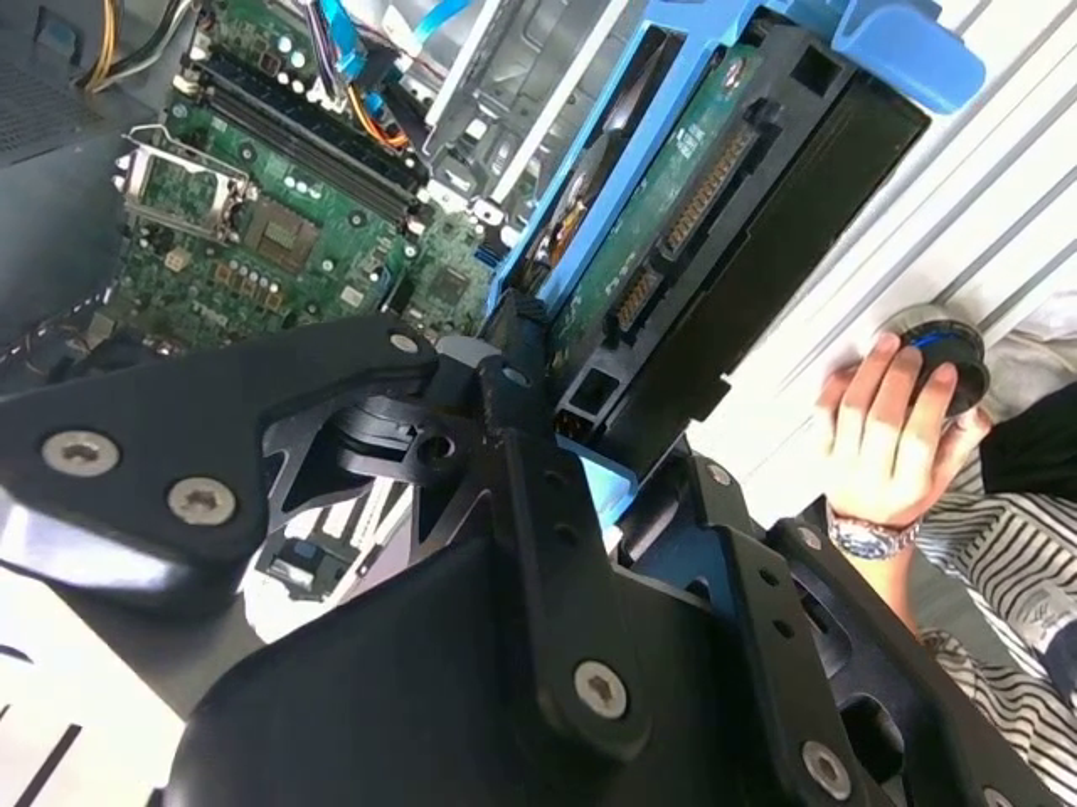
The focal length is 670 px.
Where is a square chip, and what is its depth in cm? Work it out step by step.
Pixel: (281, 236)
Opposite edges: (250, 221), (311, 251)
Apparent span = sqrt((311 - 250)^2 + (251 - 221)^2) = 68 px
True span: about 4.2 cm
Distance from the camera = focal length * true span / apparent span = 670 * 4.2 / 68 = 41.4 cm
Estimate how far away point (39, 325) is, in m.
0.41
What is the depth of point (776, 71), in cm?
9.3
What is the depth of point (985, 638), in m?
0.83
